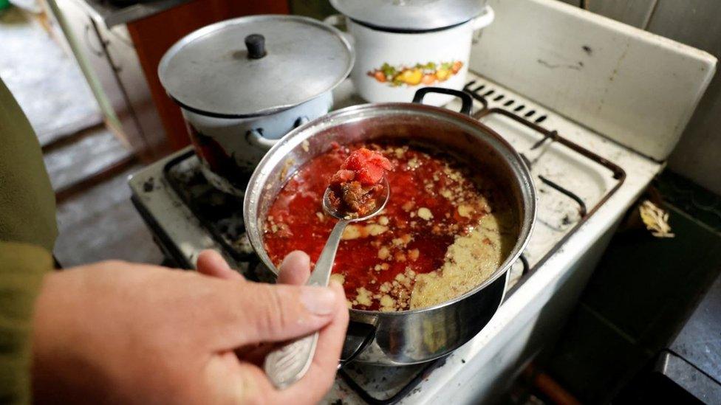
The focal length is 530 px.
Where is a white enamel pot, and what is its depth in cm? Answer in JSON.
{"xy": [411, 58], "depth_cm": 70.9}
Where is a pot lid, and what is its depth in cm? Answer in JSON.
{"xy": [254, 65], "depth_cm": 63.3}
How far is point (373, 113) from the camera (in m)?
0.638
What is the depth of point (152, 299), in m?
0.324
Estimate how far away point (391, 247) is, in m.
0.575
